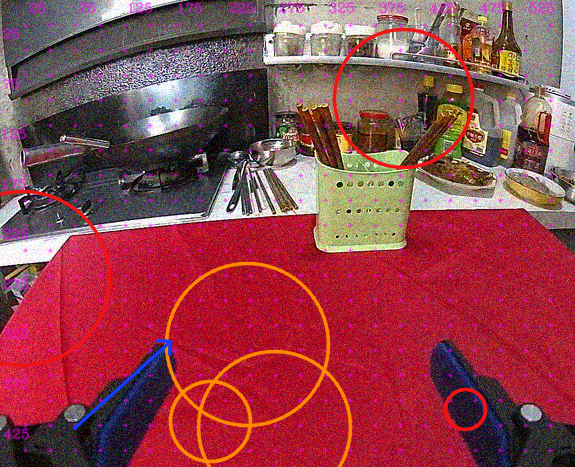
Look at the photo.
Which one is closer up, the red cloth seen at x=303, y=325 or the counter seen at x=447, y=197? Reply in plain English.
The red cloth.
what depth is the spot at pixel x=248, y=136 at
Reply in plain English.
I'd say 91.8 centimeters.
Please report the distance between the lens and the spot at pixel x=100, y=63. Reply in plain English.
The camera is 75.7 centimeters from the spot at pixel x=100, y=63.
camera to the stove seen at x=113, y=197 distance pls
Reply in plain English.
About 70.3 centimeters from the camera.
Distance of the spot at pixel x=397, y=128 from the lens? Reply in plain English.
Close to 86.2 centimeters.
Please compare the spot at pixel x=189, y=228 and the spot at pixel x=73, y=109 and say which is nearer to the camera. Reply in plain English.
The spot at pixel x=189, y=228, I think.
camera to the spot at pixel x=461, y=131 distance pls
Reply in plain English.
The depth is 84.1 centimeters.
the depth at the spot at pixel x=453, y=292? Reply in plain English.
37.1 centimeters, roughly.
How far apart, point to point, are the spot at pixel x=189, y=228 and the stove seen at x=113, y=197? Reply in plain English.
I get 31.5 centimeters.
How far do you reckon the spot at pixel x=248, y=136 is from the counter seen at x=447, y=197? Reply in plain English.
About 58.6 centimeters, straight-line.
